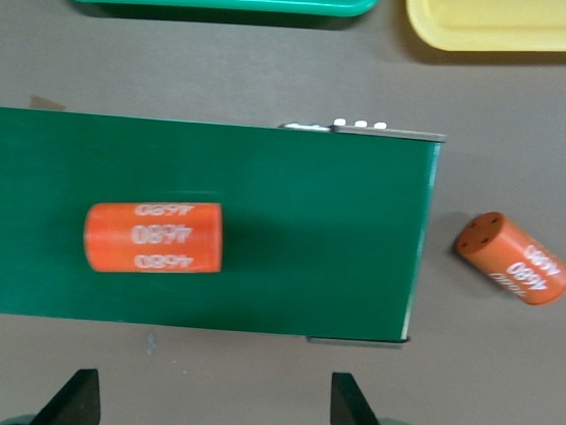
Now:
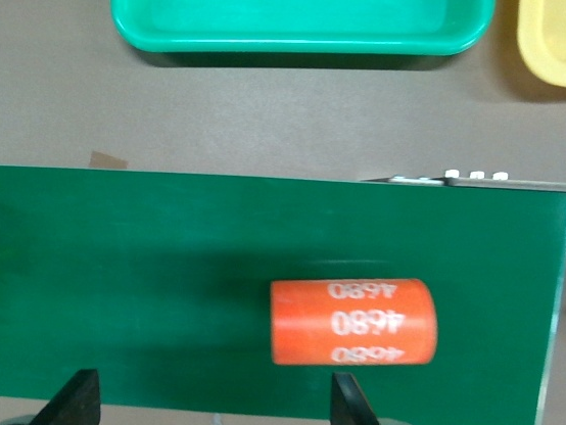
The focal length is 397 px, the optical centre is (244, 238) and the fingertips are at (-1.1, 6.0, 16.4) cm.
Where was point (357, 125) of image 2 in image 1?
[273, 78]
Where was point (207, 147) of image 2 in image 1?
[138, 95]
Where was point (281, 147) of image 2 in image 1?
[205, 97]
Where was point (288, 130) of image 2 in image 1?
[212, 81]
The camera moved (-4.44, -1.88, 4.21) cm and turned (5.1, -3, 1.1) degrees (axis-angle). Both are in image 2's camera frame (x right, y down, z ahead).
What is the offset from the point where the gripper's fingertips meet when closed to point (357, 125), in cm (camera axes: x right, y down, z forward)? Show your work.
In image 1: (273, 78)
Lens distortion: small
Corrected for the turn = (273, 78) rotated by (-5.1, 3, -1.1) degrees = (290, 116)
Disparity in x = 290 - 357 = -67 px
Pixels from centre = 290 - 244 = 46 px
Depth = (focal length · move right - pixels from centre · move ahead) / disparity = (397 · (-4.44) - 46 · 4.21) / (-67) = (-1762.68 - 193.66) / (-67) = -1956.34 / (-67) = 29.2 cm
Right of the camera = (x - centre x) · depth / focal length = (357 - 244) · 29.2 / 397 = 8.3 cm
Down from the camera = (y - centre y) · depth / focal length = (125 - 238) · 29.2 / 397 = -8.3 cm
From the fingertips = (right, down, depth) - fingertips = (8.3, -8.3, 29.2) - (-1.1, 6.0, 16.4) = (9.4, -14.3, 12.8) cm
Between the fingers? no
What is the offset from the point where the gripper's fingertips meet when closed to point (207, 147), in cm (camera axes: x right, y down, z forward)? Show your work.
In image 1: (138, 95)
Lens distortion: small
Corrected for the turn = (138, 95) rotated by (-5.1, 3, -1.1) degrees = (160, 137)
Disparity in x = 160 - 207 = -47 px
Pixels from centre = 160 - 244 = -84 px
Depth = (focal length · move right - pixels from centre · move ahead) / disparity = (397 · (-4.44) - (-84) · 4.21) / (-47) = (-1762.68 - (-353.64)) / (-47) = -1409.04 / (-47) = 30.0 cm
Right of the camera = (x - centre x) · depth / focal length = (207 - 244) · 30.0 / 397 = -2.8 cm
Down from the camera = (y - centre y) · depth / focal length = (147 - 238) · 30.0 / 397 = -6.9 cm
From the fingertips = (right, down, depth) - fingertips = (-2.8, -6.9, 30.0) - (-1.1, 6.0, 16.4) = (-1.7, -12.9, 13.6) cm
Between the fingers? no
